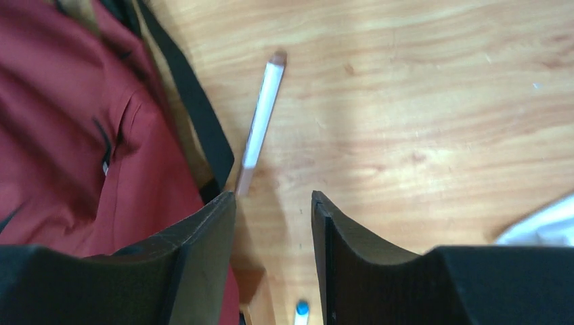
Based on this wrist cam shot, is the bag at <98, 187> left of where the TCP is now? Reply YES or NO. YES
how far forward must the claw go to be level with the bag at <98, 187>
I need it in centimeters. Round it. ~5 cm
